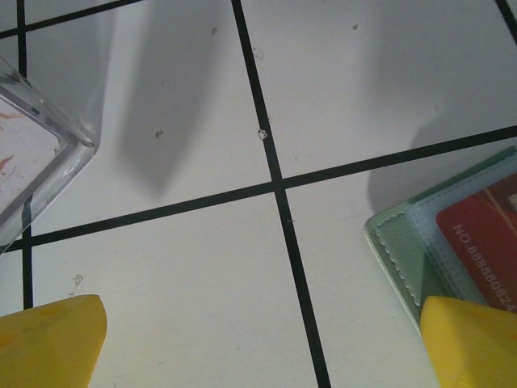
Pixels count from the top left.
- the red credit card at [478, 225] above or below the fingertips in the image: Above
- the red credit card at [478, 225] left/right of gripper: Right
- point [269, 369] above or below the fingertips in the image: Below
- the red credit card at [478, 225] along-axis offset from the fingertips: 13 millimetres
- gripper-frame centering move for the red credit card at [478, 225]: Right by 65 millimetres and up by 22 millimetres
